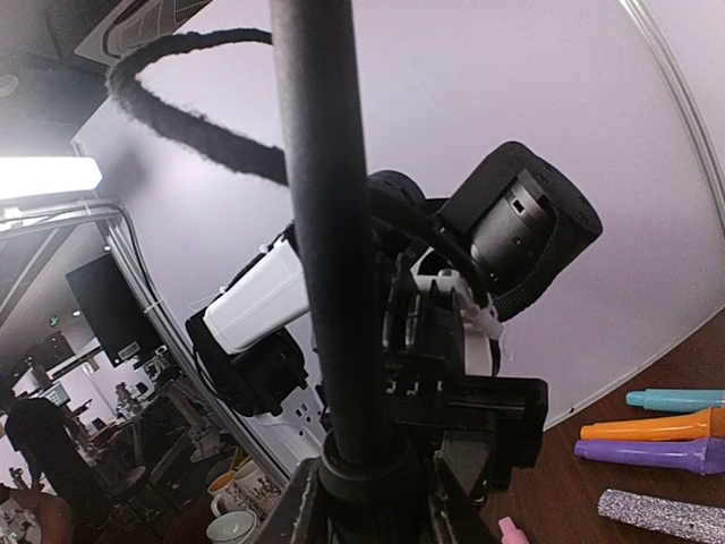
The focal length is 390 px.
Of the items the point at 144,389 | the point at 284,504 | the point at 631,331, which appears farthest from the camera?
the point at 144,389

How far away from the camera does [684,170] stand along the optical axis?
503 millimetres

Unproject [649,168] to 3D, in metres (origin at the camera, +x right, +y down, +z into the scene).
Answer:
(0.475, -0.170, 0.513)

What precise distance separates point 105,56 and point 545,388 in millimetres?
2536

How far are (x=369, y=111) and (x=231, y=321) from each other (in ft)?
1.245

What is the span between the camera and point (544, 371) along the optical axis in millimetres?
606

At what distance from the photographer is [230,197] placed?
595mm

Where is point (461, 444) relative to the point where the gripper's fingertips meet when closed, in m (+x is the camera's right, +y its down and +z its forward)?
(0.033, 0.010, 0.037)

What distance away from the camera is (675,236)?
52.9 cm

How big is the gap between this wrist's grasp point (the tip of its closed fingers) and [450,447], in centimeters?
4.9

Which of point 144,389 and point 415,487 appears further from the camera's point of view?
point 144,389

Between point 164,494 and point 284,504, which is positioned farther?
point 164,494

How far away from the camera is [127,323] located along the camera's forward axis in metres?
0.694

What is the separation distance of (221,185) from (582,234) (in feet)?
1.857

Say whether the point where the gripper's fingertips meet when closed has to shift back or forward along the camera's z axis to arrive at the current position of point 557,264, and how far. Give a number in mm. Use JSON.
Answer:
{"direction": "forward", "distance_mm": 76}

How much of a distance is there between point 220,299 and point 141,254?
425 millimetres

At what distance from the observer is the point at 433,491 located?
2.84 inches

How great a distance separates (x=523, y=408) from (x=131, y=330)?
79.7cm

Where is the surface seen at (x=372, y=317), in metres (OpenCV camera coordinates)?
(0.001, 0.008, 0.061)

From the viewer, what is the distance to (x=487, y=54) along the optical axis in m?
0.508

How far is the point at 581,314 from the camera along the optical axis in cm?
57.9

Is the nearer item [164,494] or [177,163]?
[177,163]

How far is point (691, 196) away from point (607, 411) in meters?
0.409

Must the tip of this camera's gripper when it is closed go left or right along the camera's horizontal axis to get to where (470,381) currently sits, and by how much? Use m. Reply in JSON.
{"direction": "right", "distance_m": 0.040}

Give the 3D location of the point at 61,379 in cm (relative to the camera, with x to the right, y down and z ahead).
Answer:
(-270.9, 97.1, 255.2)

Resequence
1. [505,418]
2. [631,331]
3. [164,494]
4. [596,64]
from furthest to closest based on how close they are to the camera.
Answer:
[164,494], [631,331], [596,64], [505,418]

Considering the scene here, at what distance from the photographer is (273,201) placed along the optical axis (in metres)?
0.591
